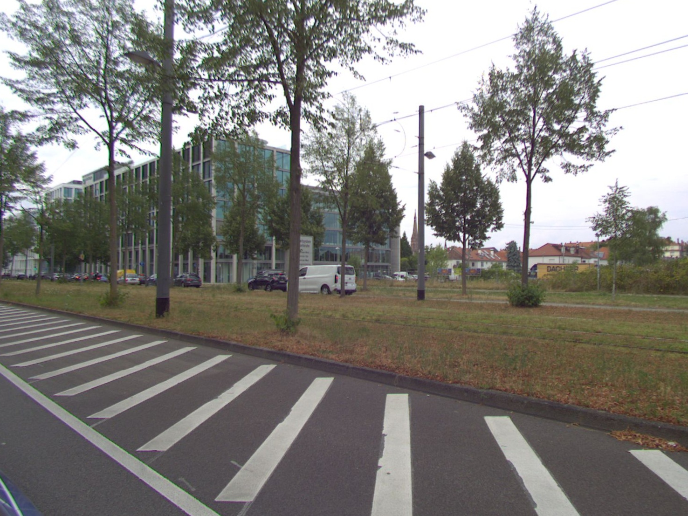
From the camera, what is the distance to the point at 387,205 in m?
38.1

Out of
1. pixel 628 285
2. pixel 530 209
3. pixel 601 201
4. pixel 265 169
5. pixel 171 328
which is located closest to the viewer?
pixel 171 328

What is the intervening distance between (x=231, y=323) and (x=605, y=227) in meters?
22.9

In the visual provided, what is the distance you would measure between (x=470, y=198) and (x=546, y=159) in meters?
14.6

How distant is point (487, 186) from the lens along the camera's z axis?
31786 millimetres

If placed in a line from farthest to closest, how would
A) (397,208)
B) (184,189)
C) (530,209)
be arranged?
1. (397,208)
2. (184,189)
3. (530,209)

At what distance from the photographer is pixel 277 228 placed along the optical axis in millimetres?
44976

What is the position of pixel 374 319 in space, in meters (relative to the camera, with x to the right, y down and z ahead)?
(0.83, 1.63, 12.56)

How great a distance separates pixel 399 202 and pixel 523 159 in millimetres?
19775

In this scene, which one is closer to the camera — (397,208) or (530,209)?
(530,209)

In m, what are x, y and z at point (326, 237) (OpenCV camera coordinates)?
(-1.66, -1.95, 45.63)

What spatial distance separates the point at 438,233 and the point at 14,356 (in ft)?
92.7

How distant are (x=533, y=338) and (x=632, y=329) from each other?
9.25 feet

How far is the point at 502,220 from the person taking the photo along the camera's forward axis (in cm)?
3139

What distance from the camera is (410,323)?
37.8ft

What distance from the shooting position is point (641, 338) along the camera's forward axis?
27.1ft

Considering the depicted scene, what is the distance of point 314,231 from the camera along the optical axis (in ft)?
143

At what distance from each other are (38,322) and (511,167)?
57.6 feet

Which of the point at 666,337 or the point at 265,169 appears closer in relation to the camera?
the point at 666,337

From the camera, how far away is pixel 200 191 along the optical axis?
3801cm

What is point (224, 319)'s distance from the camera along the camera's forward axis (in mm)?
12995

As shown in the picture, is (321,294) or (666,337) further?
(321,294)

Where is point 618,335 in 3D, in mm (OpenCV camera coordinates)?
(5388, 1474, 8776)
